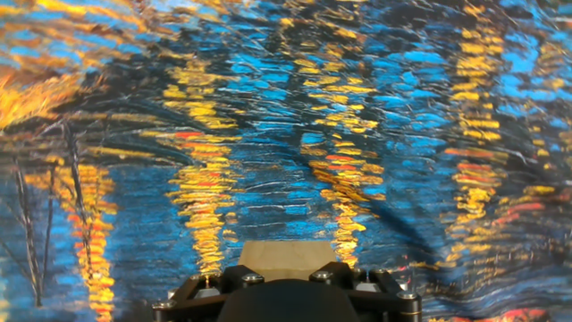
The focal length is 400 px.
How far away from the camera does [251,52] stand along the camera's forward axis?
0.38 metres

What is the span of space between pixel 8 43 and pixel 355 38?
0.31 m

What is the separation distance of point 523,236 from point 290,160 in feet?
0.87

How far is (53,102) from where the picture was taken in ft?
1.21

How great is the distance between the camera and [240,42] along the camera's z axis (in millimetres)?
372

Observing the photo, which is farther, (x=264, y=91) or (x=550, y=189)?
(x=550, y=189)

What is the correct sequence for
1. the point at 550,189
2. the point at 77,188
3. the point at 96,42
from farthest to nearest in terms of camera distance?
the point at 550,189
the point at 77,188
the point at 96,42

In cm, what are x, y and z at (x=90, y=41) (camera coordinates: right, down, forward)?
(-17.8, -11.1, 36.2)

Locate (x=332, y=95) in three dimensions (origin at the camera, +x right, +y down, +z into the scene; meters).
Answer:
(0.041, -0.069, 0.389)

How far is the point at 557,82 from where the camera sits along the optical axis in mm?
405

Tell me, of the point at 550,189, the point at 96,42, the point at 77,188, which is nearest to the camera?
the point at 96,42

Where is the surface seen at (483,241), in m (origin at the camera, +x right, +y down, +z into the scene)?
(0.207, 0.080, 0.433)

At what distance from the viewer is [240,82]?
379mm

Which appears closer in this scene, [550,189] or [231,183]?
[231,183]

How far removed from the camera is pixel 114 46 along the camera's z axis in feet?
1.19

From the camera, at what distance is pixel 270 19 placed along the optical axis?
37.0cm

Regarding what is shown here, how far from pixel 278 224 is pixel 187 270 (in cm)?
10.4

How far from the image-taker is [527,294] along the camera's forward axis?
1.476 ft

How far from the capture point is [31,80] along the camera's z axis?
0.36m

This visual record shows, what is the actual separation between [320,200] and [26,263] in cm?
29.6

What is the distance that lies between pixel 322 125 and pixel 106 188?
0.706 ft

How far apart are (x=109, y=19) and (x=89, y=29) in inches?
0.79
